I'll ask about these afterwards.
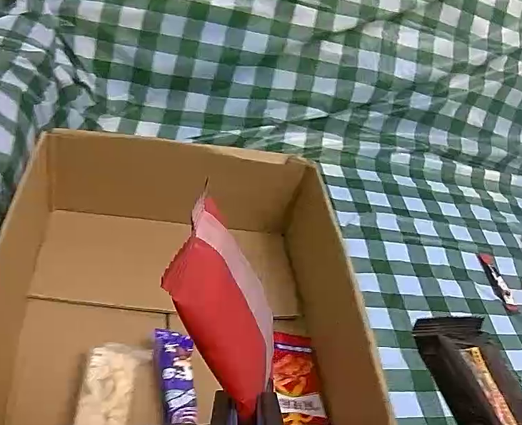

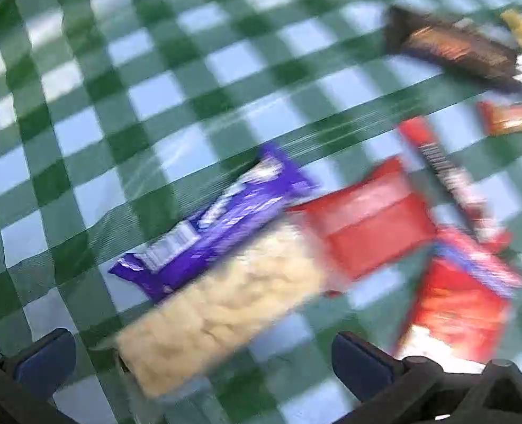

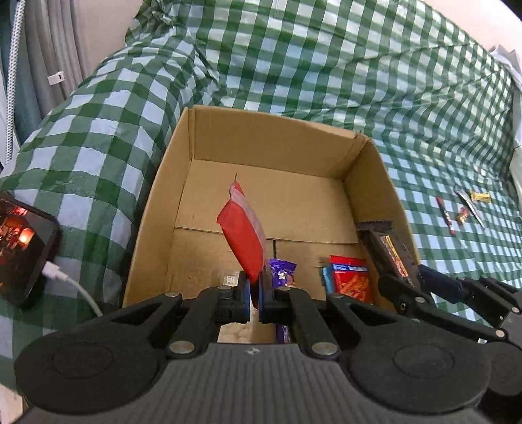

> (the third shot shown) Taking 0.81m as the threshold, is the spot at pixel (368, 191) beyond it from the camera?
No.
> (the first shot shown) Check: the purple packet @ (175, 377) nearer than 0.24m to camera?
No.
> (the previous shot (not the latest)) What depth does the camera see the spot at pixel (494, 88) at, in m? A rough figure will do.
0.23m.
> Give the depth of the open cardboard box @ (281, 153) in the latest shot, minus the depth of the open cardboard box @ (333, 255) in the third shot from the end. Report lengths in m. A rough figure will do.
-0.10m.
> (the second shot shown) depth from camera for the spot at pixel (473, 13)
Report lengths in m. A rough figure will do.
0.26m.
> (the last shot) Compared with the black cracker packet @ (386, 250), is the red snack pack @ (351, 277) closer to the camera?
No.
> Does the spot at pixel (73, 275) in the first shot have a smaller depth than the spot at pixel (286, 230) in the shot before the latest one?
No.
